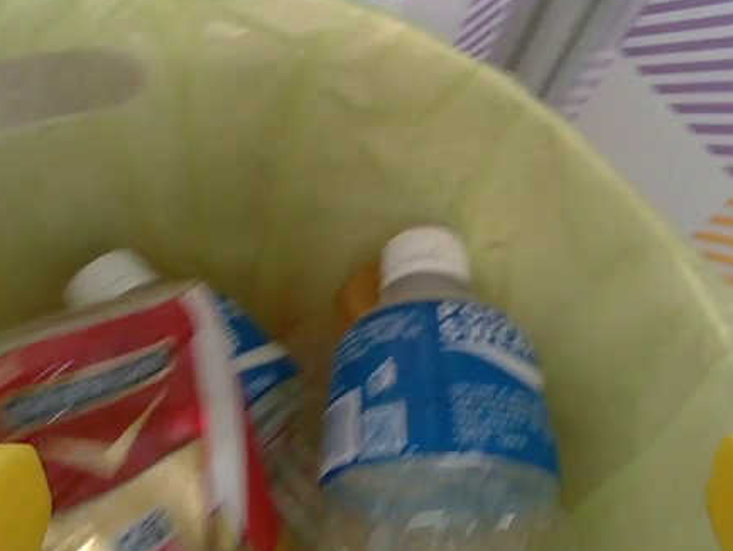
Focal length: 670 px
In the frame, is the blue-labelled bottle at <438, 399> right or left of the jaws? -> right
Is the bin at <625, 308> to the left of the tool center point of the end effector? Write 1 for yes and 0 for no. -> 0
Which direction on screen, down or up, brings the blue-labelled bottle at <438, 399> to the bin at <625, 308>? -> up
